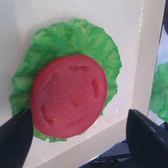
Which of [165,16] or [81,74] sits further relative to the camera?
[165,16]

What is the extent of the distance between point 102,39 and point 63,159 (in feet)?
0.498

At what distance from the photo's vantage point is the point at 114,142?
0.247 m

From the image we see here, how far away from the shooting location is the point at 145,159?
0.095m

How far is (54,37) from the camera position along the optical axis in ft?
0.455

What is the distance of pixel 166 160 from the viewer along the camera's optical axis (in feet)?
0.243

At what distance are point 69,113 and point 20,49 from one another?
71mm

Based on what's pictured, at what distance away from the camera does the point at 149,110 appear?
29.1 centimetres

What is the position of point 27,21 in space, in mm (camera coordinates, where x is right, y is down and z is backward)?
(-47, -51, -139)

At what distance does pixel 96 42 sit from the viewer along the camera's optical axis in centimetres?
16.7

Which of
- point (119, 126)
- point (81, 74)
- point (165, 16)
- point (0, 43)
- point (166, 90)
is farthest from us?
point (166, 90)

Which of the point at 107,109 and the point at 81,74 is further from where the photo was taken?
the point at 107,109

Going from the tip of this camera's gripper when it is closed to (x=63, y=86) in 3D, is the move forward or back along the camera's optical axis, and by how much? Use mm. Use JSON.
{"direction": "forward", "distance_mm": 26}

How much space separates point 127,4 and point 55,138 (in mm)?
168

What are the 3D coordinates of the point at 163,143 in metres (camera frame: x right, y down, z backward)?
(0.035, 0.026, -0.079)

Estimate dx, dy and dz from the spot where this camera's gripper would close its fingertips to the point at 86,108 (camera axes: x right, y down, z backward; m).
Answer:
(0.005, 0.001, -0.049)

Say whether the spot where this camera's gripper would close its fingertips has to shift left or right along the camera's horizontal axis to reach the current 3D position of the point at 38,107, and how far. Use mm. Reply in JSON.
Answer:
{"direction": "left", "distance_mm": 34}

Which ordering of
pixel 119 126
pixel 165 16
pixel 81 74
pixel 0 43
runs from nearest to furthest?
pixel 0 43 < pixel 81 74 < pixel 165 16 < pixel 119 126

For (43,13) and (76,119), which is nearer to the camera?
(43,13)

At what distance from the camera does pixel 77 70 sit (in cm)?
15.2

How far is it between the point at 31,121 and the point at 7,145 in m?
0.034

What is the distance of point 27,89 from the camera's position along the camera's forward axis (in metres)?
0.135

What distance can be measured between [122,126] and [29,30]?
199mm

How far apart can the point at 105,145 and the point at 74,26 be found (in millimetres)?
169

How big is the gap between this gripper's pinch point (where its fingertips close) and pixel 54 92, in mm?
35

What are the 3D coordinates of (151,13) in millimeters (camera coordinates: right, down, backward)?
(85, -89, -216)

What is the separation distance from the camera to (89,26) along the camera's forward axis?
156 mm
